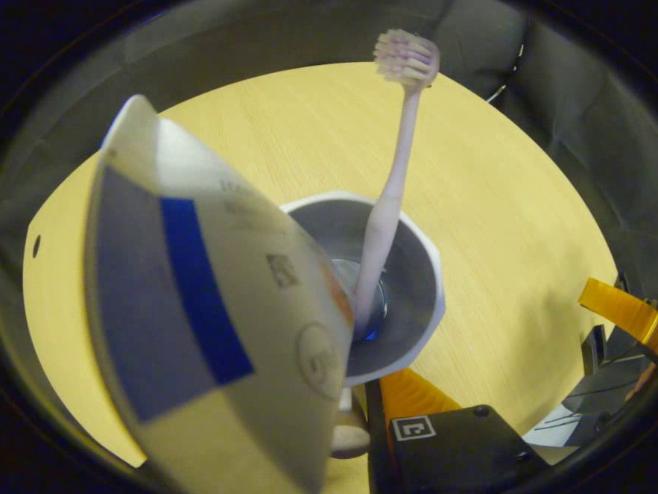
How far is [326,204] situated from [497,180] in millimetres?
282

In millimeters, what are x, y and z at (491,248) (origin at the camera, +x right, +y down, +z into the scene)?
(177, 0, 215)

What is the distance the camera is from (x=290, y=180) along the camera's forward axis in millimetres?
242

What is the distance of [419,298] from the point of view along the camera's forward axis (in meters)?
0.110

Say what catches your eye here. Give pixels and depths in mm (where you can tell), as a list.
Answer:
- pale toothbrush (390, 200): 92 mm
- white cup (421, 283)

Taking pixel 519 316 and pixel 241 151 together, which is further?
pixel 241 151

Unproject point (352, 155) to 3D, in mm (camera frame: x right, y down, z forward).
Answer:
(26, -122, 258)

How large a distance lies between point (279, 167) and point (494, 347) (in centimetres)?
31.9

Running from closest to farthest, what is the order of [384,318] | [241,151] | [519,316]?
[384,318], [519,316], [241,151]

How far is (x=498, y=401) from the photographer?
148 mm

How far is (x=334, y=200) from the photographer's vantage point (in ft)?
0.369

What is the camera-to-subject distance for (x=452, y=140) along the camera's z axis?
27.8 cm

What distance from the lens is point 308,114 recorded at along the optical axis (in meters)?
0.291

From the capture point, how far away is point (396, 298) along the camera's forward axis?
0.456 feet

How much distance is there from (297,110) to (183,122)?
0.211 metres

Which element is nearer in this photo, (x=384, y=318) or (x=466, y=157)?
(x=384, y=318)

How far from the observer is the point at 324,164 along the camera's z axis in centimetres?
25.2

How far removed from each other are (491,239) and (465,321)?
0.361 ft
